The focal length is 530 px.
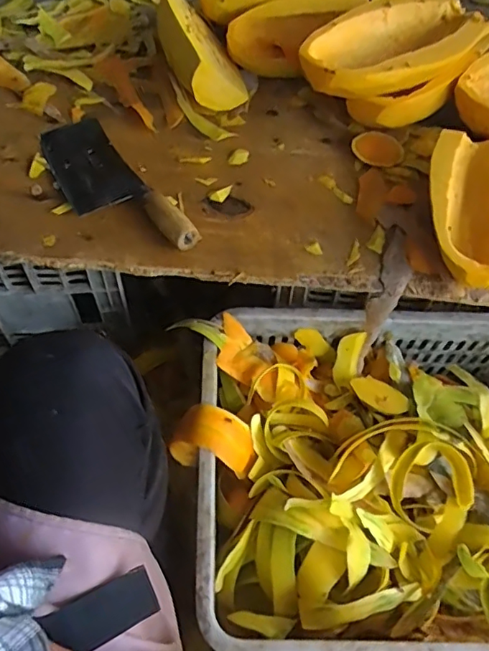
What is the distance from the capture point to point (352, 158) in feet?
2.103

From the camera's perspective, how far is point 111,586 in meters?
0.336

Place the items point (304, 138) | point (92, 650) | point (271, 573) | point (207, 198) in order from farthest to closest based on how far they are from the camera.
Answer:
point (304, 138)
point (207, 198)
point (271, 573)
point (92, 650)

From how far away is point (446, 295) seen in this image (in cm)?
54.1

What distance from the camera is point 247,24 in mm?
688

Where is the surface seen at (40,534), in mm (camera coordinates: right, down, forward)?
(-127, 130, 331)

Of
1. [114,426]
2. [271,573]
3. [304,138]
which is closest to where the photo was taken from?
[114,426]

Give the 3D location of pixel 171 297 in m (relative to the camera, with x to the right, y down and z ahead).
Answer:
(-0.124, -0.048, 0.905)

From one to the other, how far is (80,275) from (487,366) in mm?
542

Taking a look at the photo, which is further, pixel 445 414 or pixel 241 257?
pixel 445 414

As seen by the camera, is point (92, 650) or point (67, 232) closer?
point (92, 650)

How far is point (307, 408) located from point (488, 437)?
20.5 centimetres

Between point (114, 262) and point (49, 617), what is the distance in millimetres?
329

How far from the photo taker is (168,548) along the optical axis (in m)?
0.621

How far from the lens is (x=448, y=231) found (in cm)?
52.8

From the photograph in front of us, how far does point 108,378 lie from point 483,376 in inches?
21.90

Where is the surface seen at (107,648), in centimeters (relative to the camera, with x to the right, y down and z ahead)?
(-8.4, 19.9, 32.8)

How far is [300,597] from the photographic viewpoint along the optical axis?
1.676 ft

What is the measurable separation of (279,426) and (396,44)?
1.617 ft

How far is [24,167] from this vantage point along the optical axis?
599 mm

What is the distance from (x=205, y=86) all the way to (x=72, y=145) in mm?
169

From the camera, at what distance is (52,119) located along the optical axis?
2.092 feet

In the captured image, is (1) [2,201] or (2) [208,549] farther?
(1) [2,201]
